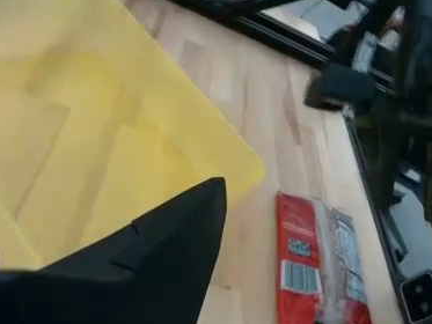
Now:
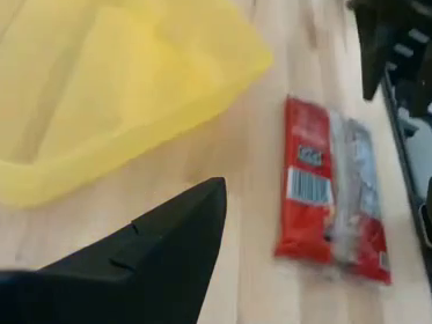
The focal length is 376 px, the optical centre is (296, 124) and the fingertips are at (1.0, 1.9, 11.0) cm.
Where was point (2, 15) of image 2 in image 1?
[44, 143]
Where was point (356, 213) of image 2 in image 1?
[342, 298]
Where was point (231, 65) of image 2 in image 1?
[228, 173]
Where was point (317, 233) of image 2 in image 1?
[309, 320]
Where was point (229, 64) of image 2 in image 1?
[227, 171]
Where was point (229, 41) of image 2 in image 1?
[227, 152]
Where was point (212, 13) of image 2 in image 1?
[212, 129]
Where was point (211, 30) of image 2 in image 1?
[211, 143]
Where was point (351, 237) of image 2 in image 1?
[339, 320]
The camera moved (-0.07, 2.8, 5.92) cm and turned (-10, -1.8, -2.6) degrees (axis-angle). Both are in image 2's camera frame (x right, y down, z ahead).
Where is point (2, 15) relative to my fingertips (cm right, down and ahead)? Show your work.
Same point in image 1: (44, 143)
Lens distortion: small
Corrected for the turn = (44, 143) rotated by (10, 1.8, 2.6) degrees = (60, 66)
Shift in x = 60 − 2 = 58 px
Pixels from centre = 60 − 296 = -236 px
Depth = (focal length × move right − pixels from centre × move ahead) ÷ shift = (376 × (-0.07) − (-236) × 5.92) ÷ 58 = (-26.32 − (-1397.12)) ÷ 58 = 1370.8 ÷ 58 = 23.6 cm
Right of the camera ≈ -18.7 cm
Down from the camera ≈ -7.0 cm
Offset = (right, down, depth) − fingertips = (-18.7, -7.0, 23.6) − (1.0, 1.9, 11.0) = (-19.7, -8.9, 12.6) cm
Would the fingertips close on that exact spot? no
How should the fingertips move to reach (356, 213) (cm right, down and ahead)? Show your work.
Same point in image 1: (342, 298)
Lens distortion: small, but the parallax is too slight for a reliable depth
Depth ≈ 30.8 cm
Right of the camera = (x − centre x) × depth ÷ focal length = (356 − 296) × 30.8 ÷ 376 = 4.9 cm
Down from the camera = (y − centre y) × depth ÷ focal length = (213 − 124) × 30.8 ÷ 376 = 7.3 cm
Offset = (right, down, depth) − fingertips = (4.9, 7.3, 30.8) − (1.0, 1.9, 11.0) = (3.9, 5.4, 19.8) cm
Would the fingertips close on that exact spot? no
